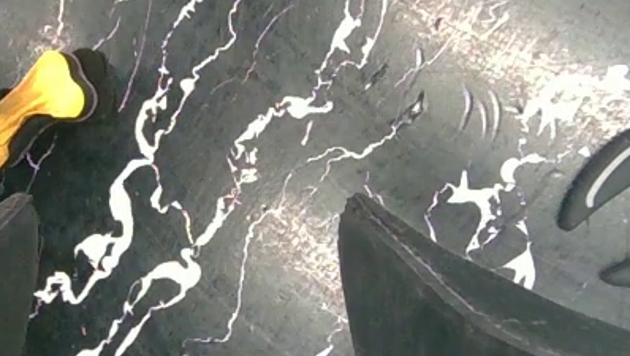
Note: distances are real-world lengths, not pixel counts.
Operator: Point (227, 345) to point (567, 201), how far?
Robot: About 16.3 centimeters.
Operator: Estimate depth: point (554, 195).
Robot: About 29.9 centimeters.
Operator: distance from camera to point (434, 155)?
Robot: About 30.8 centimeters.
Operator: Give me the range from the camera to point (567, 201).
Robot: About 29.3 centimeters.
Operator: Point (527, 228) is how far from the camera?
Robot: About 30.2 centimeters.
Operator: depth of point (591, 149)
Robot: About 29.5 centimeters.
